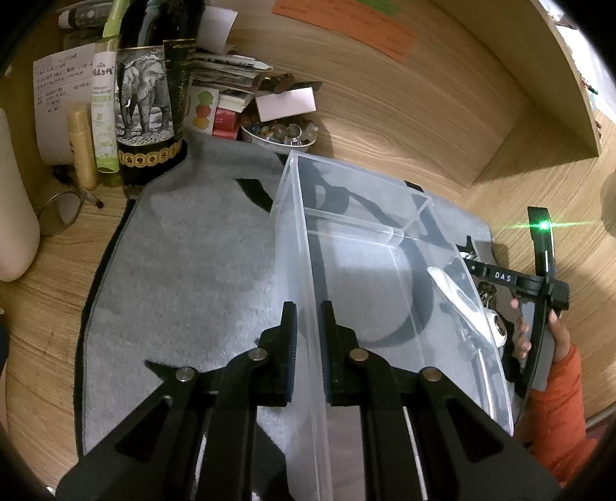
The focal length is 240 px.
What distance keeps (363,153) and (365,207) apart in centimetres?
21.4

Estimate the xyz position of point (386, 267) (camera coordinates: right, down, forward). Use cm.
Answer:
(8.6, 2.0, 24.9)

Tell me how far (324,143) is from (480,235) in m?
0.359

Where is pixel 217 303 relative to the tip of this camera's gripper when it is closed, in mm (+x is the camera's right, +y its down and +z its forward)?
(-66, 5, 31)

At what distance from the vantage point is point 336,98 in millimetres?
312

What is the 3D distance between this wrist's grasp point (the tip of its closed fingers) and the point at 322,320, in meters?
0.030

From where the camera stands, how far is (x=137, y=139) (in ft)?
0.463

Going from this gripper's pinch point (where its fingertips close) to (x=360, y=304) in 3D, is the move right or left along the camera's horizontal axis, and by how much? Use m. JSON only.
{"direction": "right", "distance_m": 0.047}

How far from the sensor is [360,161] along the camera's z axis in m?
0.408

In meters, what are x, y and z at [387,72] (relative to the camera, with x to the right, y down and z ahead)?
(0.123, -0.273, 0.276)

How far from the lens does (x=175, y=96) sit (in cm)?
13.8

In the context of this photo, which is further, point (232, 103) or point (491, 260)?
point (491, 260)

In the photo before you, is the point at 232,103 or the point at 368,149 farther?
the point at 368,149

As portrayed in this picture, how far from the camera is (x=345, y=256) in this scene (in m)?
0.236

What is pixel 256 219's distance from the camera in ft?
0.731

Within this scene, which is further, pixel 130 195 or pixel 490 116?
pixel 490 116

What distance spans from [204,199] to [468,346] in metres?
0.282

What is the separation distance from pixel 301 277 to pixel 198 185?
16.9cm

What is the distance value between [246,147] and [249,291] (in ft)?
0.545

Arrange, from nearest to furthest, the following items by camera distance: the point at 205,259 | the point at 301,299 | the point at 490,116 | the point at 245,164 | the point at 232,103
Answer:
the point at 301,299 < the point at 205,259 < the point at 232,103 < the point at 245,164 < the point at 490,116

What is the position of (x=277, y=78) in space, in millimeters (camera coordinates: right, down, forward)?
(-40, -218, 244)

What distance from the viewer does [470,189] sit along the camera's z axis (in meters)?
0.461

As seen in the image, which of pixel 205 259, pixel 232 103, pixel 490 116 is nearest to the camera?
pixel 205 259

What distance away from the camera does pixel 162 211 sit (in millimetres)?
184

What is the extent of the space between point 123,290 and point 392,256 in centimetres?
26.9

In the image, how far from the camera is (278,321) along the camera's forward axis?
170 mm

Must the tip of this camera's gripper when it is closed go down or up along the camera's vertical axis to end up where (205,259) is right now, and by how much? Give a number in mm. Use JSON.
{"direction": "up", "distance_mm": 26}
